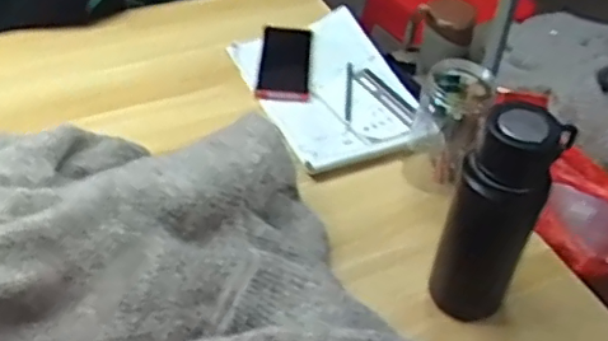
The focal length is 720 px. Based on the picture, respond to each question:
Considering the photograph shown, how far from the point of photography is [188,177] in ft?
2.281

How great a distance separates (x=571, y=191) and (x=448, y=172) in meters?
0.173

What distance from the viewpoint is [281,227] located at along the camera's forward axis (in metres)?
0.771

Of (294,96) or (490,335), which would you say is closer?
(490,335)

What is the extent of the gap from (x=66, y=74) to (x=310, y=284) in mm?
524

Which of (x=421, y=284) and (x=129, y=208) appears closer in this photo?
(x=129, y=208)

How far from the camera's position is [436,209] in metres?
0.870

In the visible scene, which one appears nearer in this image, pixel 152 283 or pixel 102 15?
pixel 152 283

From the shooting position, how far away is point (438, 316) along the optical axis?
0.770m

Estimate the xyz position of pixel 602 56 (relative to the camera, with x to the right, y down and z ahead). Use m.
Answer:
(0.487, -0.186, 1.169)

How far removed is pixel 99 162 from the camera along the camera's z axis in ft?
2.572

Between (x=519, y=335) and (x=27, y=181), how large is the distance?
503 millimetres

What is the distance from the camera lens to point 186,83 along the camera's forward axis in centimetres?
98.9

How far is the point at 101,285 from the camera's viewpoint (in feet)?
1.889

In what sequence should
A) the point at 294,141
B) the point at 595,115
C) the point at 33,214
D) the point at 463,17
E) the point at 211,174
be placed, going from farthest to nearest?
1. the point at 463,17
2. the point at 595,115
3. the point at 294,141
4. the point at 211,174
5. the point at 33,214

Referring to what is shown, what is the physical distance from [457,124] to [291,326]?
32.2 centimetres

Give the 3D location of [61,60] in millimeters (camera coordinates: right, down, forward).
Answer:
(-342, -155, 1023)

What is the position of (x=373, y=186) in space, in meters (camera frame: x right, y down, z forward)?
(0.085, 0.020, 0.889)

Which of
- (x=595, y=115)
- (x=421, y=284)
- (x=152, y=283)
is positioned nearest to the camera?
(x=152, y=283)

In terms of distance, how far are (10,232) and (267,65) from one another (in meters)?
0.567

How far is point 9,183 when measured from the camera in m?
0.593

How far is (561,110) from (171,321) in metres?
0.687

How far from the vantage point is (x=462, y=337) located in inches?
29.28
